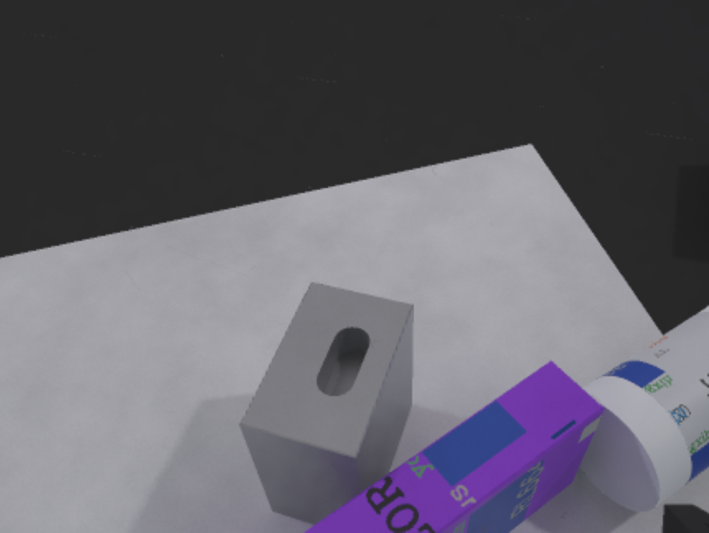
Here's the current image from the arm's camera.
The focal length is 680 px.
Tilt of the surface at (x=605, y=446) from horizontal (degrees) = 90
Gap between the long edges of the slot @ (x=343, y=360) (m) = 0.012
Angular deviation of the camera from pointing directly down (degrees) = 43
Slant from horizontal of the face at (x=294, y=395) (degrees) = 0
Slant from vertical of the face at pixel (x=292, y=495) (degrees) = 0
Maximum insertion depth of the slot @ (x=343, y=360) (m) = 0.013
